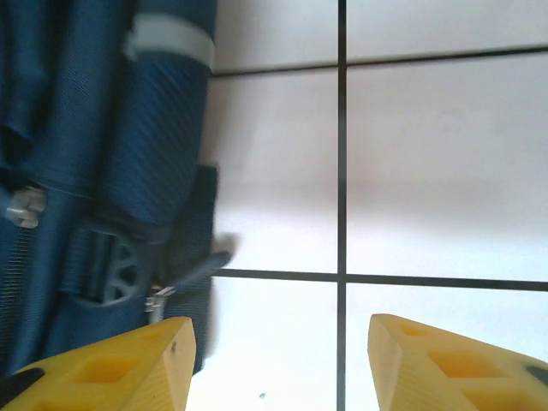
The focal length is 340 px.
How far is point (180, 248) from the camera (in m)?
0.162
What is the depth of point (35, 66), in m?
0.130
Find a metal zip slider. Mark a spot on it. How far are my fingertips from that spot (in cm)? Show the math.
Where the fingertips would meet: at (281, 333), depth ≈ 9.3 cm
Metal zip slider: at (27, 203), depth ≈ 12.7 cm
Ahead = object depth − fingertip depth = 12.7 − 9.3 = 3.4 cm
Right of the fingertips ≈ -9.5 cm
Down from the fingertips ≈ -3.7 cm
Total distance = √(ahead² + right² + down²) = √(3.4² + (-9.5)² + (-3.7)²) = 10.7 cm
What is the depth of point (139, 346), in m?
0.073
